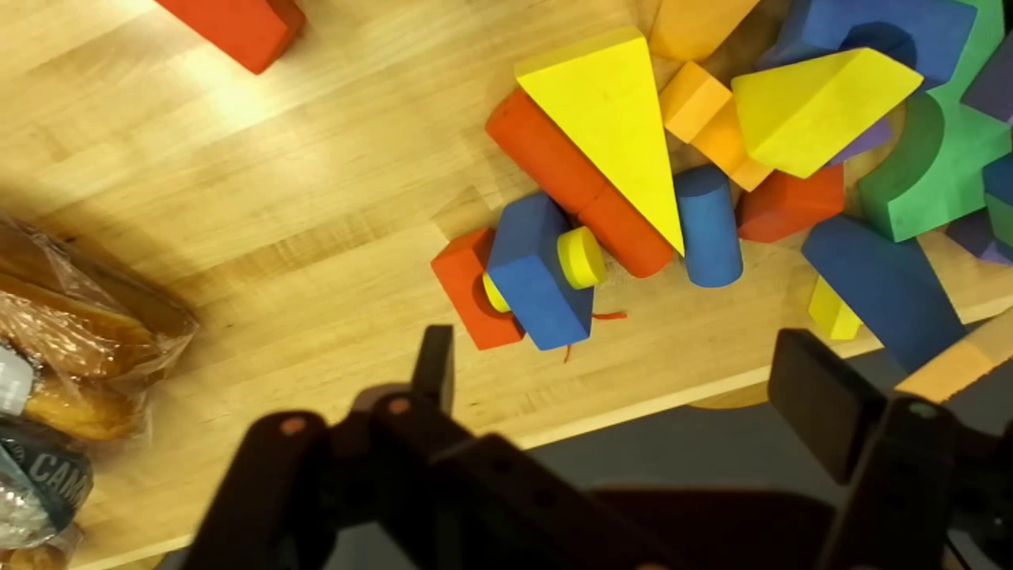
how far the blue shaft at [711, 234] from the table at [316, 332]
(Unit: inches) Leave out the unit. 12.5
